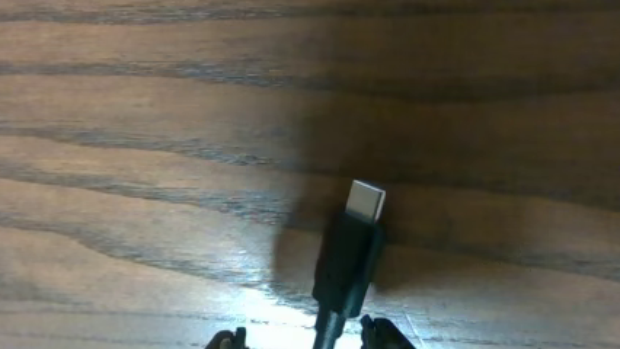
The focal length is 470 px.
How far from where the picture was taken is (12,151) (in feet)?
0.39

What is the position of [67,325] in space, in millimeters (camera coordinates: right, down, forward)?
(-67, 42, 125)

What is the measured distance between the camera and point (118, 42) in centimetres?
10.9

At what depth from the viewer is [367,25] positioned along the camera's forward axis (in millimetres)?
100

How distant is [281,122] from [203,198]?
27 millimetres

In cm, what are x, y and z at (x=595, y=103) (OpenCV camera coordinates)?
(5.6, -1.4, 9.5)

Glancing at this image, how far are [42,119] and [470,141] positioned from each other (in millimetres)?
102

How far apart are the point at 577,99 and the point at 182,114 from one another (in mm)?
83

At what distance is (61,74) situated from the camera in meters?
0.11

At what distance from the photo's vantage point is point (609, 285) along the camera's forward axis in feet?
0.33

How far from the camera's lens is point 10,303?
127mm

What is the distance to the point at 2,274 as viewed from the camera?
126 mm

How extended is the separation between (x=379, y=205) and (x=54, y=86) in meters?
0.08

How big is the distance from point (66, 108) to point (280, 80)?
0.179ft

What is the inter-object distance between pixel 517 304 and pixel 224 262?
0.07m

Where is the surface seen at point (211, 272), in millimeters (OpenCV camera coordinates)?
(-24, 24, 115)

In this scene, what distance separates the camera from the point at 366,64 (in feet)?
0.33

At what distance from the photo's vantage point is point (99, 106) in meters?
0.11
